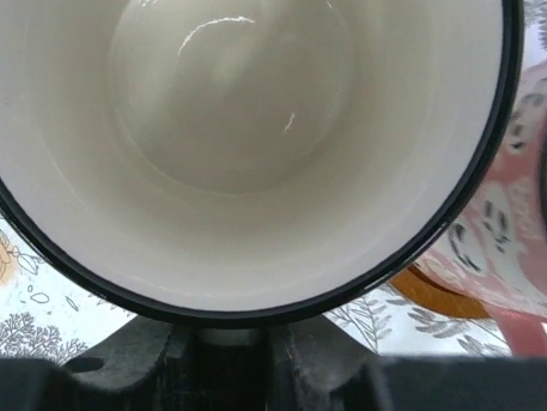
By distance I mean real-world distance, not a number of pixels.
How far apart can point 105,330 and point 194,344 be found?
16.1 centimetres

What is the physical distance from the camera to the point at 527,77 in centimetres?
14.6

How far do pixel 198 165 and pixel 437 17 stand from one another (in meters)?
0.055

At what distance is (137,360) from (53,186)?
33mm

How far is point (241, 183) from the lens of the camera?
112 millimetres

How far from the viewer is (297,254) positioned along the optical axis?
3.55 inches

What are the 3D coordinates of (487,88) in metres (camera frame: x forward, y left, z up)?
(0.083, -0.033, 0.018)

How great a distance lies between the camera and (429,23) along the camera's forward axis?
0.293 ft

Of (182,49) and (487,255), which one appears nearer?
(182,49)

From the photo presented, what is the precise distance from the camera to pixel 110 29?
4.04 inches

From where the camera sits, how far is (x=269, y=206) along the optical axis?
0.105 meters

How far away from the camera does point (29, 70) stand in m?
0.085

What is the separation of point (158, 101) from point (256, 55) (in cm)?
2.3

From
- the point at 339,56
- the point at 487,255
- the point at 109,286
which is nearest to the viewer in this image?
the point at 109,286

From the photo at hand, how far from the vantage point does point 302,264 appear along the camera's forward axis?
0.089 m

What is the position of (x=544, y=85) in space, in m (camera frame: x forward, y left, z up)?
(0.133, -0.067, 0.030)

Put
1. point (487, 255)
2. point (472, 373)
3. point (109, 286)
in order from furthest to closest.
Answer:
1. point (487, 255)
2. point (109, 286)
3. point (472, 373)

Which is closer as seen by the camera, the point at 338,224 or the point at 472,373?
the point at 472,373

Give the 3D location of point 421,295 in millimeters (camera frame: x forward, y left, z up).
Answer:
(241, -67, -41)

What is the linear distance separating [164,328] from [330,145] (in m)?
0.050

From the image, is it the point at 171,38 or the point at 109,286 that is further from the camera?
the point at 171,38

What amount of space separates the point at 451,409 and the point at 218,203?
0.080 meters

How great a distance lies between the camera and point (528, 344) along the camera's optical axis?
20.2 cm
